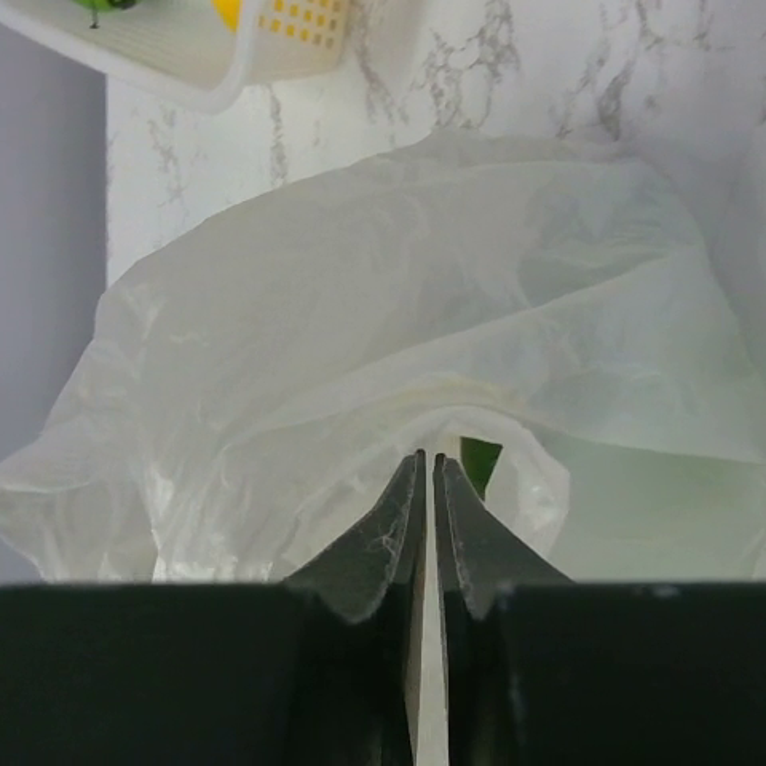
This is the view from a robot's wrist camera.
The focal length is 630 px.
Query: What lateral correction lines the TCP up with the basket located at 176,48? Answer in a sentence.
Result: Measured left/right from the fingertips, the basket located at 176,48 sits 17.3 centimeters left.
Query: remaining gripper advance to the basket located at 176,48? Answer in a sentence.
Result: The along-axis distance from the fingertips to the basket located at 176,48 works out to 36.7 centimeters.
